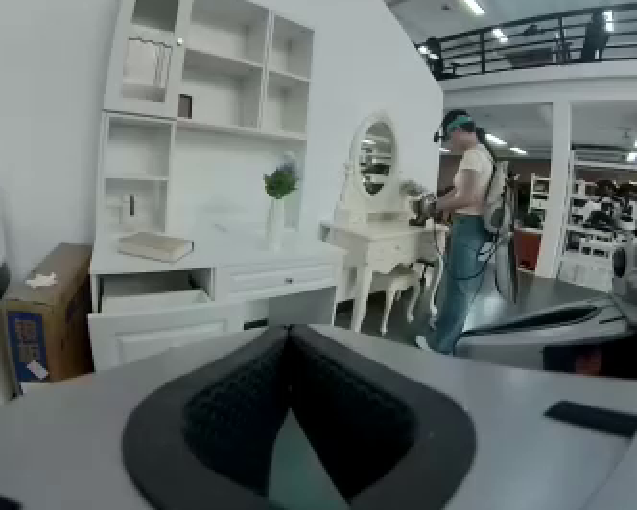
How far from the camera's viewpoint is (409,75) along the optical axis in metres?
2.249

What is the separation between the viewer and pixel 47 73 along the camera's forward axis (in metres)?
0.756

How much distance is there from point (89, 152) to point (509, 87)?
17.900 ft

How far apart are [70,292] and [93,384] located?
0.994 metres

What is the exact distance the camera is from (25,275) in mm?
950

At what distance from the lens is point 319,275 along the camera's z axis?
1.266m

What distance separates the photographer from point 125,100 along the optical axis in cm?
84.0

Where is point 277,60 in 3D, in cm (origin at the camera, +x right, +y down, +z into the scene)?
(-22.1, -112.8, 142.1)

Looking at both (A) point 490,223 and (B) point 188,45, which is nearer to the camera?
(B) point 188,45

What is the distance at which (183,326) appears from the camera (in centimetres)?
68.3

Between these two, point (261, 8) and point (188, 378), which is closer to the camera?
point (188, 378)

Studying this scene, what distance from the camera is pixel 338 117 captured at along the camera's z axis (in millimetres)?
1850

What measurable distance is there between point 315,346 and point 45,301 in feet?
2.921

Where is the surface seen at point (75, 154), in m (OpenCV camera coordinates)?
(-1.070, -0.402, 0.959)

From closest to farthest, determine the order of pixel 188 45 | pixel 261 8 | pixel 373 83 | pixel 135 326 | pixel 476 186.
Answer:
pixel 135 326 < pixel 188 45 < pixel 261 8 < pixel 476 186 < pixel 373 83

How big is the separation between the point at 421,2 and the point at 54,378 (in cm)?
532.6

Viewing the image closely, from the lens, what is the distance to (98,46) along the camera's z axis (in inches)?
33.56

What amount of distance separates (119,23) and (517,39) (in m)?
5.450

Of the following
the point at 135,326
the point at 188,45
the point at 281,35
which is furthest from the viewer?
the point at 281,35

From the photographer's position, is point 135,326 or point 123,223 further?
point 123,223

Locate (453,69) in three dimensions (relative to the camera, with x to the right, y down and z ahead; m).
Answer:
(2.416, -3.017, 4.111)

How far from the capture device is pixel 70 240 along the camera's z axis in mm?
1049

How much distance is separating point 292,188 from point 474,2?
4.558 meters
